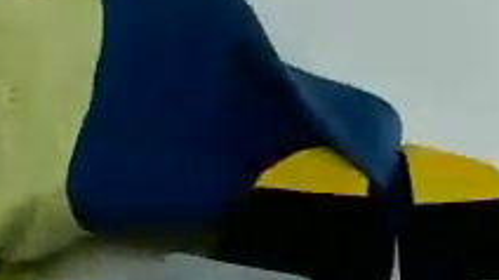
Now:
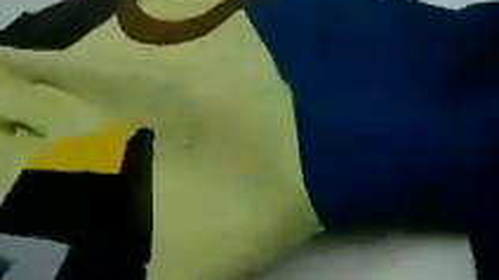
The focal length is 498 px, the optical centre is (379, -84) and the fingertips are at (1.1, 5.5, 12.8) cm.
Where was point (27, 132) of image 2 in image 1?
out of view
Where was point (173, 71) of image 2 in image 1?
[16, 17]
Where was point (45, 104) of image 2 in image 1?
out of view
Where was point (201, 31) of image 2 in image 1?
out of view
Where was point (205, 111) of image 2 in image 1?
[35, 65]
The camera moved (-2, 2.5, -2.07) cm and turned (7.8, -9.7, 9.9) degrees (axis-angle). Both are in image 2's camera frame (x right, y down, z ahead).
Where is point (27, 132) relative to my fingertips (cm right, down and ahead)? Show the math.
In image 1: out of view, so can't triangulate
Estimated depth ~ 22.6 cm
Right of the camera ~ -21.6 cm
Down from the camera ~ 13.3 cm
Offset = (right, down, depth) - fingertips = (-21.6, 13.3, 22.6) - (1.1, 5.5, 12.8) = (-22.7, 7.8, 9.8) cm
Between the fingers? no
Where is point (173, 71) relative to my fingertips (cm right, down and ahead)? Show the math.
In image 1: (16, 17)
Lens distortion: too large to triangulate
Estimated depth ~ 22.2 cm
Right of the camera ~ -10.2 cm
Down from the camera ~ 7.7 cm
Offset = (right, down, depth) - fingertips = (-10.2, 7.7, 22.2) - (1.1, 5.5, 12.8) = (-11.3, 2.2, 9.4) cm
Between the fingers? no
